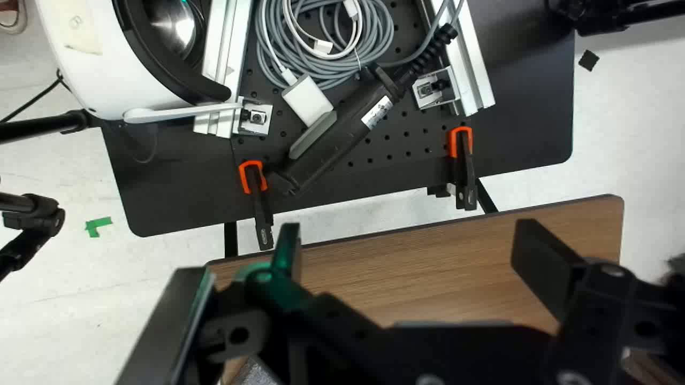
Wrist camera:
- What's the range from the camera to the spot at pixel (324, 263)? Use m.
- Approximately 0.535 m.
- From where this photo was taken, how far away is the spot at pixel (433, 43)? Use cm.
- Approximately 44.6 cm.
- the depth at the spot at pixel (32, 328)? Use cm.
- Approximately 117.7 cm.
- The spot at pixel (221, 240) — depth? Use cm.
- Approximately 119.4 cm.
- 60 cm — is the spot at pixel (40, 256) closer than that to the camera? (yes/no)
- No.
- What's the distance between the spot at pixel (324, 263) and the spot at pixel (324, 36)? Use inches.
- Approximately 11.4 in.
